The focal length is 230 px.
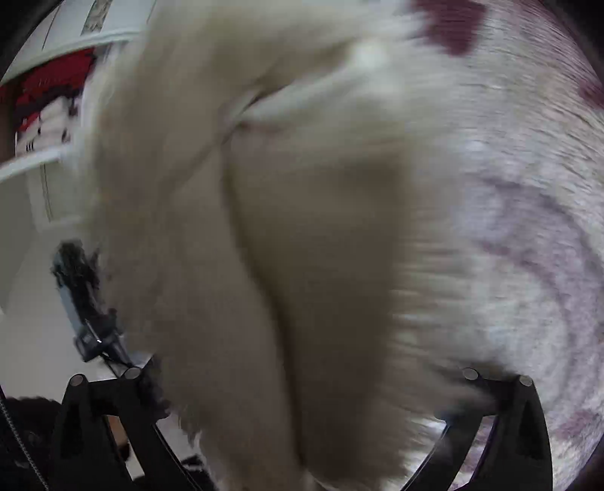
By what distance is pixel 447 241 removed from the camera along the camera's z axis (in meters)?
0.114

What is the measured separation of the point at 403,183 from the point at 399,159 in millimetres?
15

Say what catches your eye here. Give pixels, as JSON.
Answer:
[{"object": "white cupboard", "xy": [41, 181]}, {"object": "sweater", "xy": [264, 226]}]

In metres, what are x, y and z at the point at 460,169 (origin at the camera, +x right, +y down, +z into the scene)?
(0.092, -0.051, 0.103)

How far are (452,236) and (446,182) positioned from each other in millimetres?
31

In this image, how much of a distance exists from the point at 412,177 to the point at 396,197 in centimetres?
1.6

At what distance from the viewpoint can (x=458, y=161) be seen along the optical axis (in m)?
0.103

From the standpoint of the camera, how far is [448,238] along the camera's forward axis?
4.46 inches

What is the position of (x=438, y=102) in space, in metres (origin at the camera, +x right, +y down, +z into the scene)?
(0.086, -0.097, 0.101)

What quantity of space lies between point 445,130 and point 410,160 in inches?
1.25

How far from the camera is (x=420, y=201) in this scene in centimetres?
12.1

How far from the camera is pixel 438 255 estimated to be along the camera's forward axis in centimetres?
11.7

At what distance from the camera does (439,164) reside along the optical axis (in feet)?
0.365

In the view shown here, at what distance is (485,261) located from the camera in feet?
0.329

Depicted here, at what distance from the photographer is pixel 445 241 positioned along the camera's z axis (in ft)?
0.375
